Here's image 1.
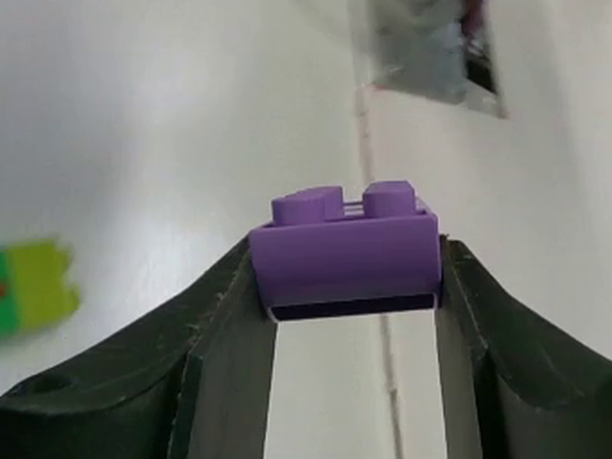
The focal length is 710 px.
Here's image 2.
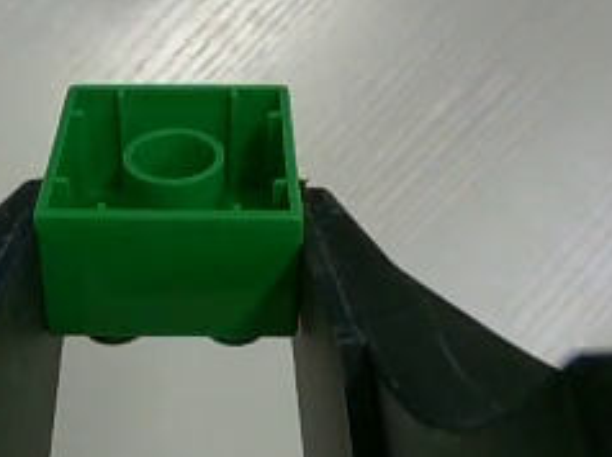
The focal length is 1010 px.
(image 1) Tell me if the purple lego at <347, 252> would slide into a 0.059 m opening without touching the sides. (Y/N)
Y

